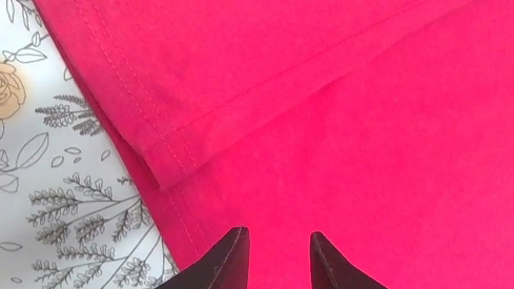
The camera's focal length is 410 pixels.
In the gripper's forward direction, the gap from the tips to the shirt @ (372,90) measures 0.102 m.
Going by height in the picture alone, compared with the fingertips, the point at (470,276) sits lower.
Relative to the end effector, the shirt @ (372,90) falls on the right.
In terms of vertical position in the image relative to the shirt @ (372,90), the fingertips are further down.
